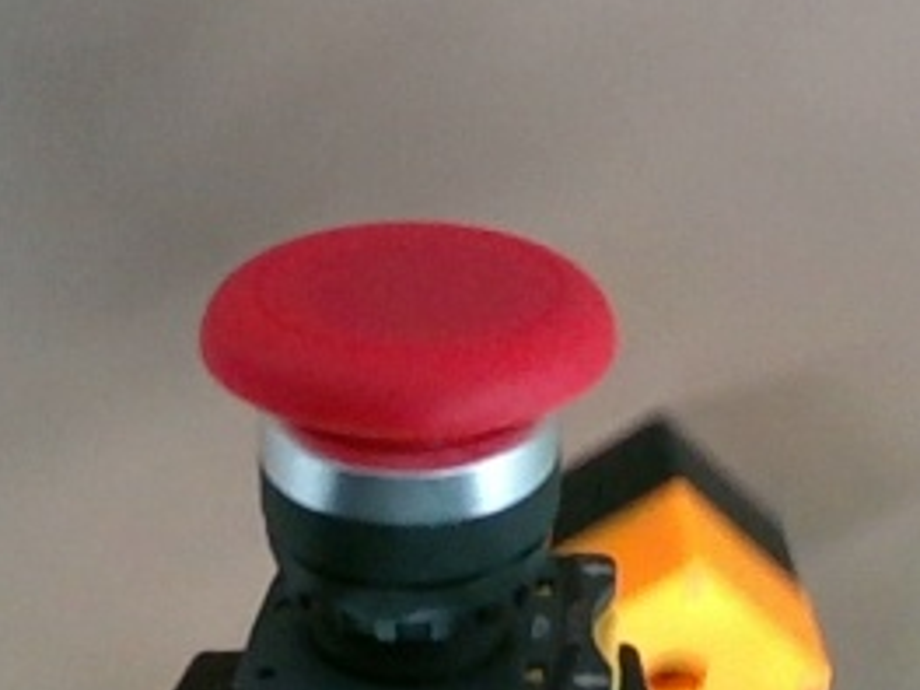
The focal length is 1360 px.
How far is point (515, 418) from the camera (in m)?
0.126
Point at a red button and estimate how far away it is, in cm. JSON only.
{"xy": [400, 341], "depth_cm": 12.7}
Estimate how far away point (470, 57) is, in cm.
35.1
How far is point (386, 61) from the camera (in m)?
0.350
